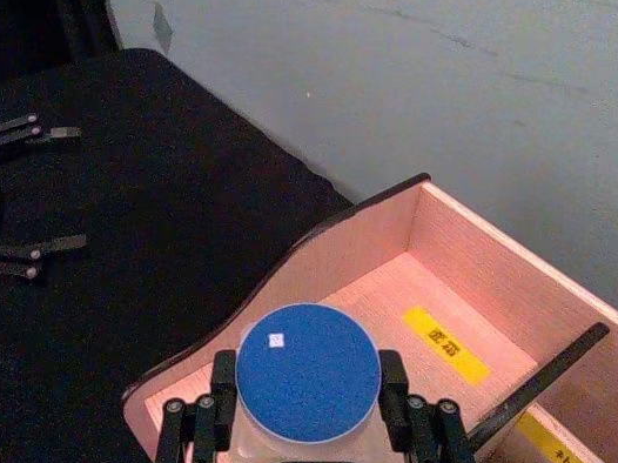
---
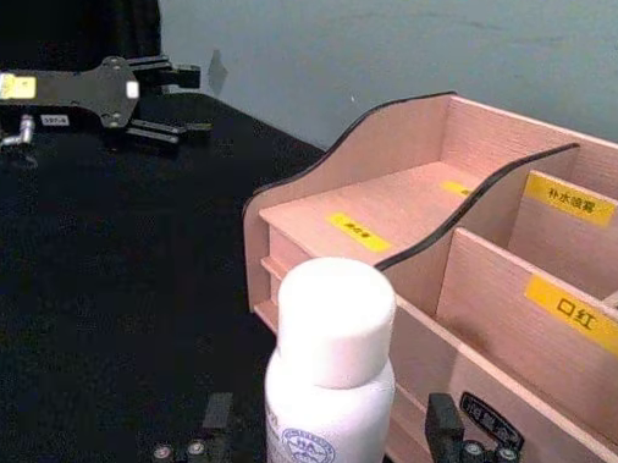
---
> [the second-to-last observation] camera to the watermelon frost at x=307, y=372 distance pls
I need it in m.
It's about 0.146 metres away.
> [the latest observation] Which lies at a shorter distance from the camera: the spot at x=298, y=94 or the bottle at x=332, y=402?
the bottle at x=332, y=402
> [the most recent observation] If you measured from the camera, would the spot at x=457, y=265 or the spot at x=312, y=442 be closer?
It's the spot at x=312, y=442.
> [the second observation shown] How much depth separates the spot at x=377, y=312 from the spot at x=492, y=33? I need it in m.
0.288 metres behind.
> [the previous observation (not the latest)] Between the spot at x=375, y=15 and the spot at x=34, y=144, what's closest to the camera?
I'd say the spot at x=34, y=144.
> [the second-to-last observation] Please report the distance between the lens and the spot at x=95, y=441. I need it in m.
It's about 0.287 metres away.
